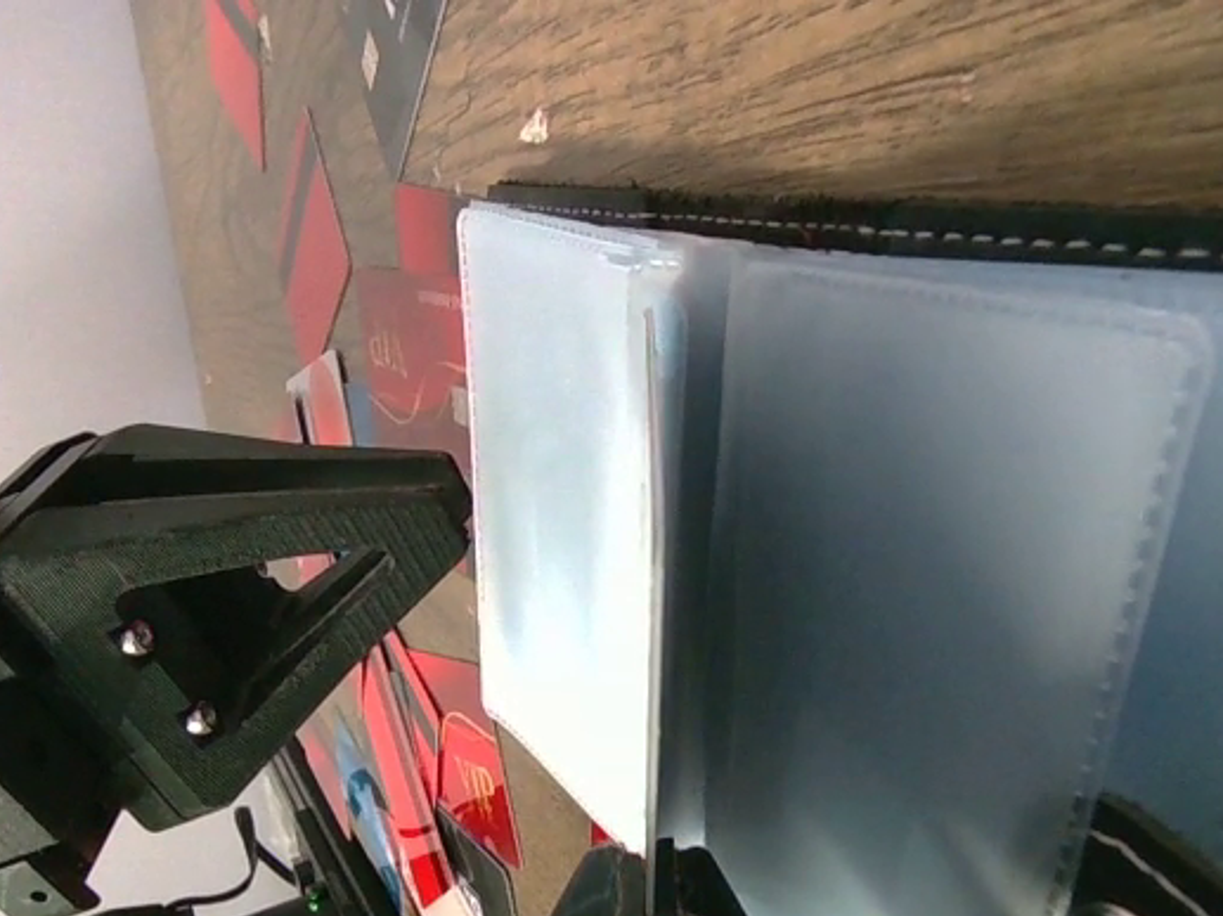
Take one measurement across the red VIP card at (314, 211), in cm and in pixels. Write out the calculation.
True span ≈ 7.3 cm
Edge pixels: (314, 133), (314, 356)
Apparent span = 356 - 133 = 223 px
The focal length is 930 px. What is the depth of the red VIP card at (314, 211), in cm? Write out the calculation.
Distance from the camera = focal length · true span / apparent span = 930 · 7.3 / 223 = 30.4 cm
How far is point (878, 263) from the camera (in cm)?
8.0
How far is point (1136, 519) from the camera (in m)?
0.062
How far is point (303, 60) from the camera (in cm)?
26.0
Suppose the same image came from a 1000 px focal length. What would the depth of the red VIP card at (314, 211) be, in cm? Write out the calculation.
Distance from the camera = focal length · true span / apparent span = 1000 · 7.3 / 223 = 32.7 cm
